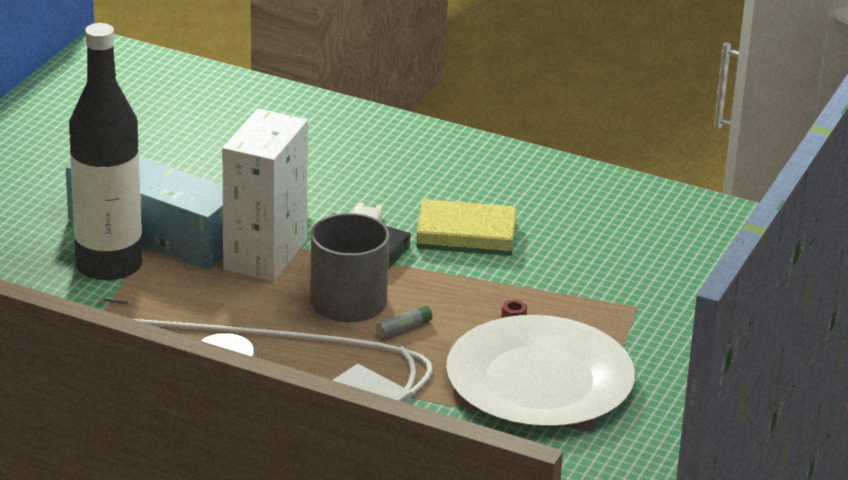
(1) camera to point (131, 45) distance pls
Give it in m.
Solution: 3.33 meters, roughly.
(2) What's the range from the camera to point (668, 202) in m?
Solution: Close to 3.04 meters.
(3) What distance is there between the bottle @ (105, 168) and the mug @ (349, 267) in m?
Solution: My estimate is 0.29 meters.
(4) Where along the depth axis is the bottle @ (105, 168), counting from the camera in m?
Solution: 2.78 meters from the camera.
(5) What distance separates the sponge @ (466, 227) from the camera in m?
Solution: Depth: 2.93 meters.
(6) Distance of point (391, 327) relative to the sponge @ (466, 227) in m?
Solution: I'd say 0.21 meters.
